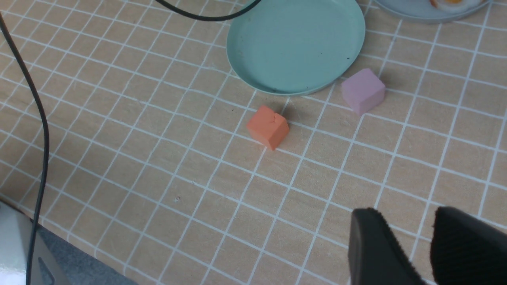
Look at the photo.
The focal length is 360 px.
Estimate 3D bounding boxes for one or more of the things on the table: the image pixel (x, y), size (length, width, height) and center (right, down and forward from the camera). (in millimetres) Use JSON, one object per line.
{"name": "pink cube", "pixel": [363, 91], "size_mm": [41, 39, 36], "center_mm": [131, -56, 430]}
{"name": "orange cube", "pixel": [267, 127], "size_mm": [40, 40, 35], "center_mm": [19, -13, 444]}

